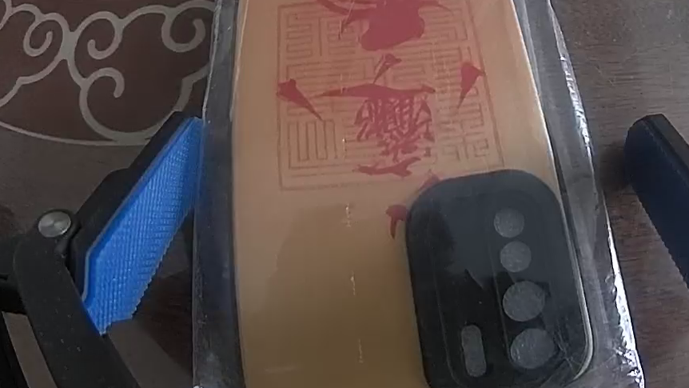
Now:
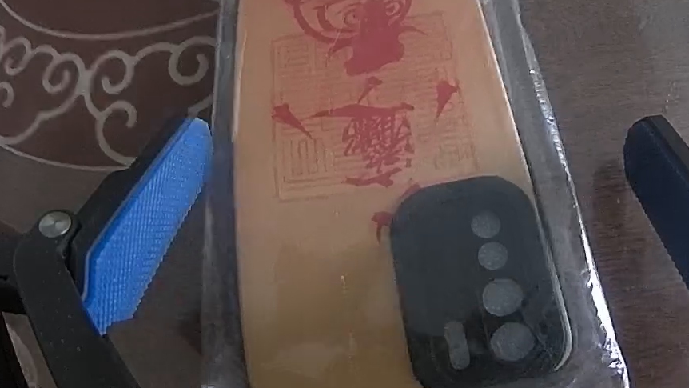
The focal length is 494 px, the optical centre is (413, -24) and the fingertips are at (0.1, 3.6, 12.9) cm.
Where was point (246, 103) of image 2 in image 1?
[247, 77]
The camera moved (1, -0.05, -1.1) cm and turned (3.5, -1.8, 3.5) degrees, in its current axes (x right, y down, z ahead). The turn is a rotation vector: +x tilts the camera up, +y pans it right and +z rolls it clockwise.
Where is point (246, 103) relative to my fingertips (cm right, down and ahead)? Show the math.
Same point in image 1: (247, 77)
Lens distortion: too large to triangulate
Estimated depth: about 10.4 cm
Right of the camera: about -3.8 cm
Down from the camera: about 2.9 cm
From the fingertips = (right, down, depth) - fingertips = (-3.8, 2.9, 10.4) - (0.1, 3.6, 12.9) = (-3.9, -0.7, -2.5) cm
If I closed now, would that point be between the fingertips? maybe
